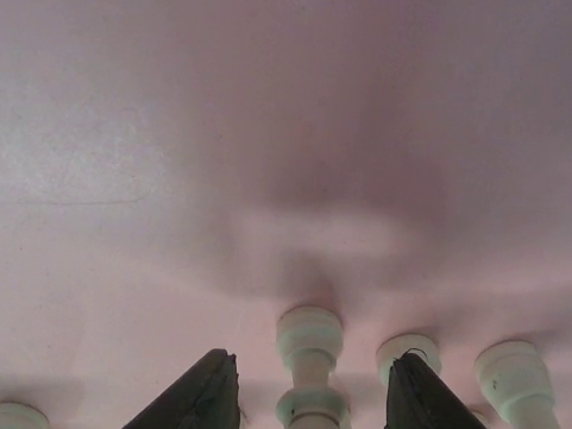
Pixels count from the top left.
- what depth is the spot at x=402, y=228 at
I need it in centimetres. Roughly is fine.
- 10 centimetres
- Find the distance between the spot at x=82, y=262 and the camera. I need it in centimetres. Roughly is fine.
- 11 centimetres
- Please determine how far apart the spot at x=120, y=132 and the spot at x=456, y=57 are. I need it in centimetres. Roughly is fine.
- 6 centimetres
